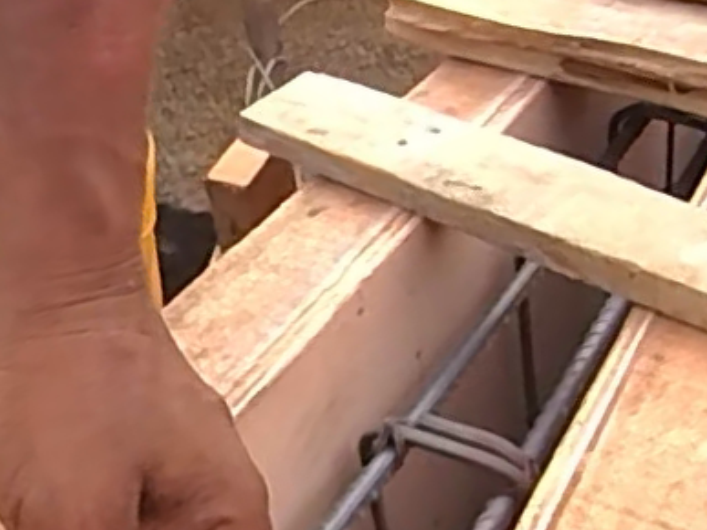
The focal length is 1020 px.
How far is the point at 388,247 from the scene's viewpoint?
0.465m

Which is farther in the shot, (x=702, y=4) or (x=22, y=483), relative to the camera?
(x=702, y=4)

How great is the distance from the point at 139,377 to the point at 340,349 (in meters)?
0.159

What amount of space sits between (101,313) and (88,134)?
4.9cm

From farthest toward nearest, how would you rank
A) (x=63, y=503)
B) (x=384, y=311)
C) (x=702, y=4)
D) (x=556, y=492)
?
(x=702, y=4), (x=384, y=311), (x=556, y=492), (x=63, y=503)

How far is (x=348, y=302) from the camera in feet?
1.456

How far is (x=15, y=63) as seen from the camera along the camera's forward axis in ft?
0.968

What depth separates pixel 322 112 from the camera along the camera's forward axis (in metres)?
0.525

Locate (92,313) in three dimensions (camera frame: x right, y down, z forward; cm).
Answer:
(-6.9, 1.1, 29.7)

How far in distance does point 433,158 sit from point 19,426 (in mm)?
249

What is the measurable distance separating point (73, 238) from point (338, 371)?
0.179 m

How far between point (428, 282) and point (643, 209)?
0.375 ft

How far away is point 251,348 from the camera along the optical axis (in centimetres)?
42.1

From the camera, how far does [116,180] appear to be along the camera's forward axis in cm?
29.9

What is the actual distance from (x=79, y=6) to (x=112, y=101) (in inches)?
1.07

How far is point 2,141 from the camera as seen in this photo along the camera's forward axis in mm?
298

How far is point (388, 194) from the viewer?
19.14 inches

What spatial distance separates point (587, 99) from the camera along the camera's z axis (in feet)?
2.100

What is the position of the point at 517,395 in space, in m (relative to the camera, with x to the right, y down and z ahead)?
(0.100, 0.078, 0.625)

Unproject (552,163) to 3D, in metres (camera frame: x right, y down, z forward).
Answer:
(0.093, -0.047, 0.472)

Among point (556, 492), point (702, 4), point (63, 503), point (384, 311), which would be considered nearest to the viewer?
point (63, 503)

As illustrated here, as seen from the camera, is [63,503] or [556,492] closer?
[63,503]

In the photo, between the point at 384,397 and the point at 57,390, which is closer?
the point at 57,390
